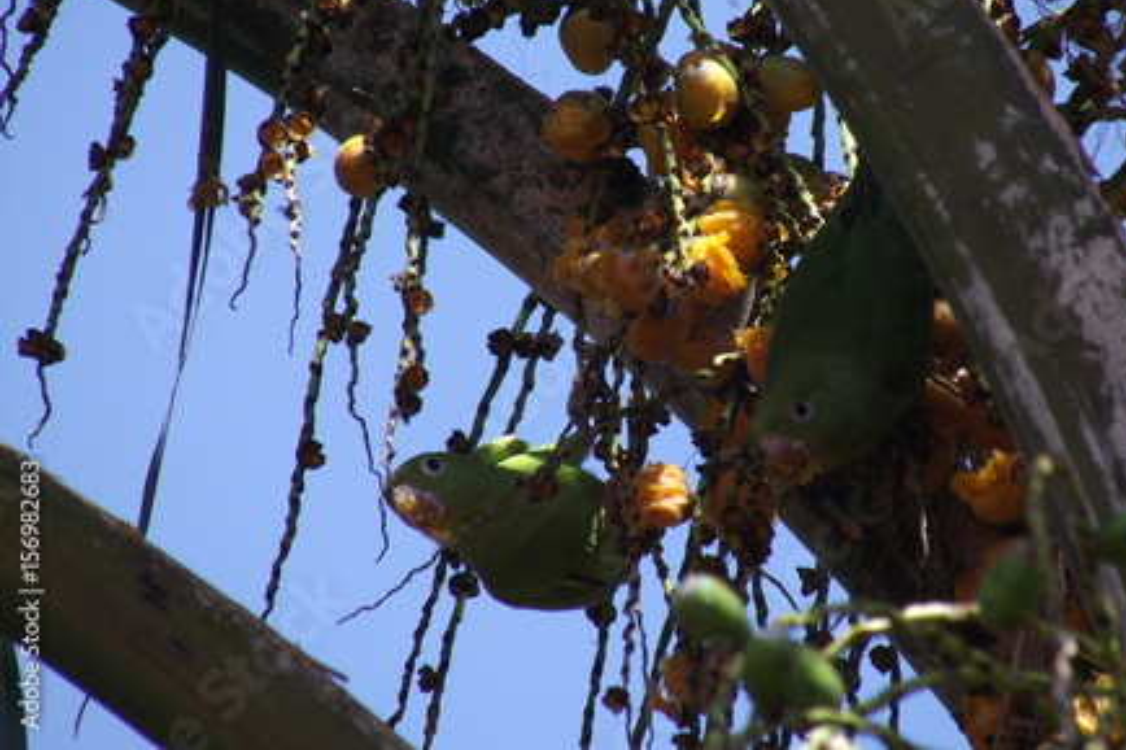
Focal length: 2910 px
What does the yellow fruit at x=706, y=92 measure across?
~1.1 inches.
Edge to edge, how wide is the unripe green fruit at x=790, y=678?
~1.2 inches.
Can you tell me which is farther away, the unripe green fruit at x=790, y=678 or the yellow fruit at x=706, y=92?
The yellow fruit.
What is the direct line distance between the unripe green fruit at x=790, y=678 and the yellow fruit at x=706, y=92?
~21.6 inches.
